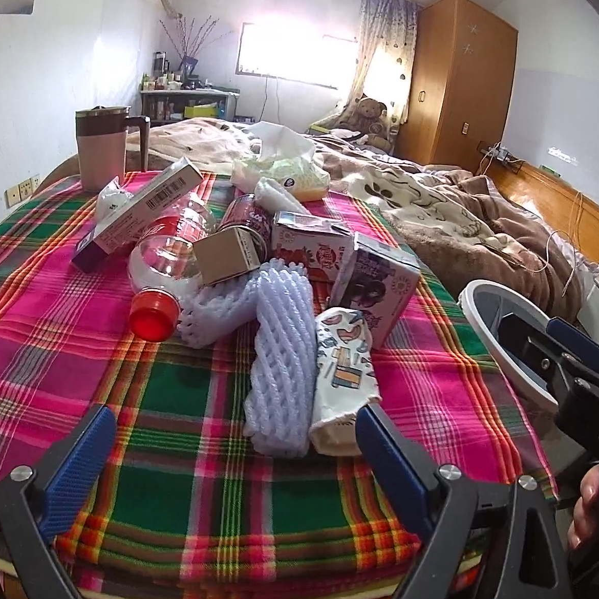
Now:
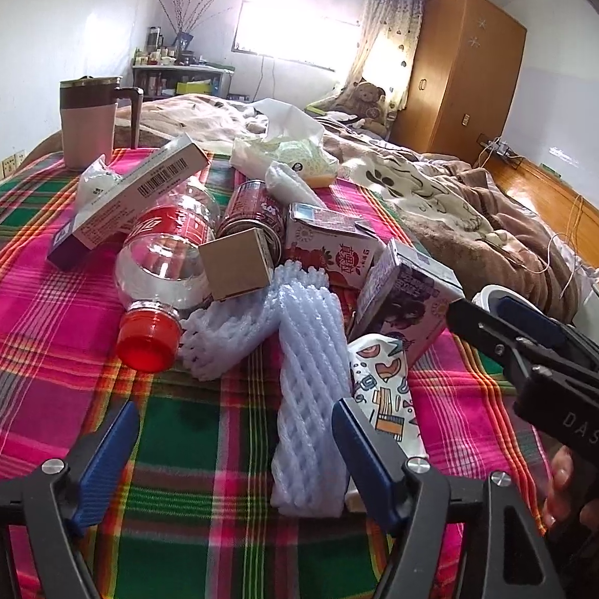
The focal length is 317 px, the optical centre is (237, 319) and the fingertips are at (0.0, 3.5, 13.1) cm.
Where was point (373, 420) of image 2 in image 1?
[332, 370]
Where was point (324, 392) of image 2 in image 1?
[289, 347]
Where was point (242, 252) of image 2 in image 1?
[226, 246]
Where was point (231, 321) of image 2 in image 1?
[217, 298]
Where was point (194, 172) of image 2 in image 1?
[191, 188]
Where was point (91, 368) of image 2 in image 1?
[108, 343]
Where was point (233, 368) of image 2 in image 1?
[222, 339]
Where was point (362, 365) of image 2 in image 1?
[325, 330]
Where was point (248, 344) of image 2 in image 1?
[231, 316]
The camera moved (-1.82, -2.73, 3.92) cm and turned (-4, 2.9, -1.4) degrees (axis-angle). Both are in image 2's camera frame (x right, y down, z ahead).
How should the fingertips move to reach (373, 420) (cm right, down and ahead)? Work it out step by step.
Match in image 1: (332, 370)
Lens distortion: too large to triangulate
Depth by eye ≈ 12.2 cm
Right of the camera ≈ 5.9 cm
Down from the camera ≈ 4.4 cm
Offset = (right, down, depth) - fingertips = (5.9, 4.4, 12.2) - (0.0, 3.5, 13.1) = (5.9, 0.9, -0.9) cm
Between the fingers? no
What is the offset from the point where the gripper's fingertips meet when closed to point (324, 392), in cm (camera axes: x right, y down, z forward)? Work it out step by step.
Match in image 1: (289, 347)
Lens distortion: small
Corrected for the turn = (289, 347) rotated by (4, -2.9, 1.4) degrees = (272, 326)
Shift in y = 326 - 392 = -66 px
Pixels from centre = 326 - 319 = 7 px
Depth = (focal length · move down - pixels from centre · move ahead) / shift = (317 · (-2.73) - 7 · 3.92) / (-66) = (-865.41 - 27.44) / (-66) = -892.85 / (-66) = 13.5 cm
Right of the camera ≈ 3.9 cm
Down from the camera ≈ 3.3 cm
Offset = (right, down, depth) - fingertips = (3.9, 3.3, 13.5) - (0.0, 3.5, 13.1) = (3.9, -0.2, 0.4) cm
Between the fingers? maybe
